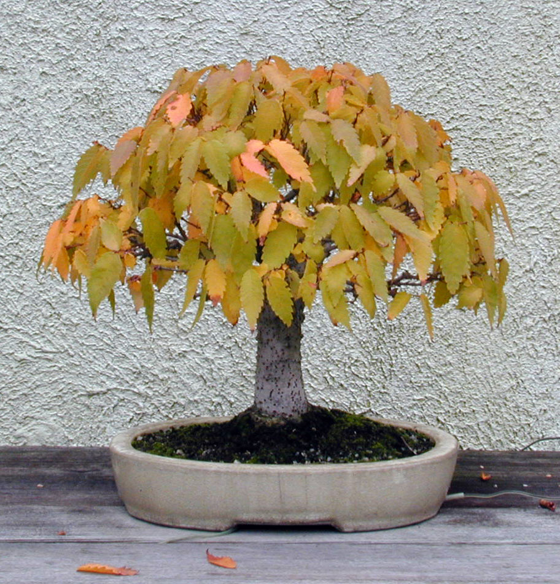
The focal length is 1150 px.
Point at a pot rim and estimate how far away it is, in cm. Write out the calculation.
Position in the image: (168, 462)
Edge pixels: (109, 448), (455, 450)
Size in the image = √((455 - 109)² + (450 - 448)²) = 346 px
True size ≈ 38.1 cm
Depth = focal length × true size / size in the image = 1150 × 38.1 / 346 = 126.6 cm
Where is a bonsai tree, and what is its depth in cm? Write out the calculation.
Position in the image: (280, 211)
Edge pixels: (70, 200), (505, 219)
Size in the image = √((505 - 70)² + (219 - 200)²) = 435 px
True size ≈ 45.0 cm
Depth = focal length × true size / size in the image = 1150 × 45.0 / 435 = 119.0 cm
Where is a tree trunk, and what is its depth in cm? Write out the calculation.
Position in the image: (279, 366)
Edge pixels: (267, 302), (280, 418)
Size in the image = √((280 - 267)² + (418 - 302)²) = 117 px
True size ≈ 13.7 cm
Depth = focal length × true size / size in the image = 1150 × 13.7 / 117 = 134.7 cm
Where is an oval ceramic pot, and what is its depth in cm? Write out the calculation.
Position in the image: (282, 486)
Edge pixels: (118, 484), (447, 489)
Size in the image = √((447 - 118)² + (489 - 484)²) = 329 px
True size ≈ 35.1 cm
Depth = focal length × true size / size in the image = 1150 × 35.1 / 329 = 122.7 cm
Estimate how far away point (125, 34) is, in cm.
176.3
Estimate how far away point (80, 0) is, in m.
1.762
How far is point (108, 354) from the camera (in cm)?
177.5
